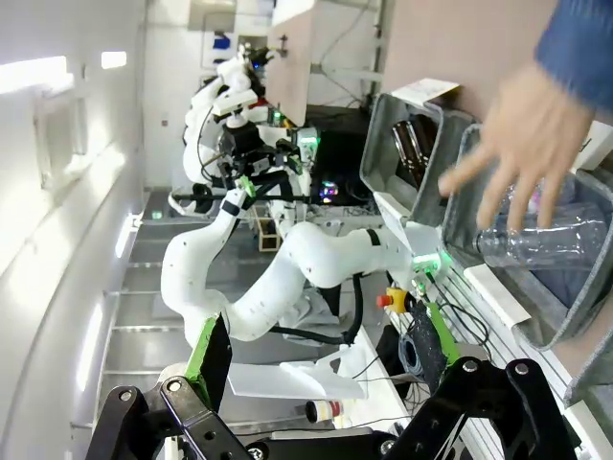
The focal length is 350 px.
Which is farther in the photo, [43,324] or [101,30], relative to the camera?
[101,30]

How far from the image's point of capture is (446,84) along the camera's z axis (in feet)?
2.02

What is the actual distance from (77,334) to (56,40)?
2.47 meters

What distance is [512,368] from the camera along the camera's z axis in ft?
0.29

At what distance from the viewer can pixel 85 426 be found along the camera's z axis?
7.229 feet

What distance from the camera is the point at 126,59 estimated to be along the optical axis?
3.88 metres

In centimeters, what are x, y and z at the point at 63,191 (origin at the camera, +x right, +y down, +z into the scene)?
(-197.4, -36.7, 236.7)

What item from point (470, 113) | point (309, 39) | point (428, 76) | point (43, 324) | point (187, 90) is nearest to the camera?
point (470, 113)

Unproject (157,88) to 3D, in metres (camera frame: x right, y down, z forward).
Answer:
(-2.389, -2.382, 4.969)

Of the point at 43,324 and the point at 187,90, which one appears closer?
the point at 43,324

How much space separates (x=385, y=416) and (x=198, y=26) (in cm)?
565.1

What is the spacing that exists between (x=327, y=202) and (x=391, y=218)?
1.77 m

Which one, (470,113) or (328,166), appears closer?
(470,113)

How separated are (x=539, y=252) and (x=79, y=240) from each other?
332.1 centimetres

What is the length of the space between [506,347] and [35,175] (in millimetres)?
2686

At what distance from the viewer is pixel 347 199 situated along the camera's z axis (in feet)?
8.26

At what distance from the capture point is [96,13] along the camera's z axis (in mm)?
2571

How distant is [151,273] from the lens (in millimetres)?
3954

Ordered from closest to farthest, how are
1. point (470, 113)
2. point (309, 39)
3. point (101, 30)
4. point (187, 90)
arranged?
point (470, 113), point (309, 39), point (101, 30), point (187, 90)

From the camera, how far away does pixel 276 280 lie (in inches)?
31.41

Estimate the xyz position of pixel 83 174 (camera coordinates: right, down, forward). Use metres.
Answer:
(-2.072, -0.573, 2.785)

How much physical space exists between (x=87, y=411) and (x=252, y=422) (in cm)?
143.6

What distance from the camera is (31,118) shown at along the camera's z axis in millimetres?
1737
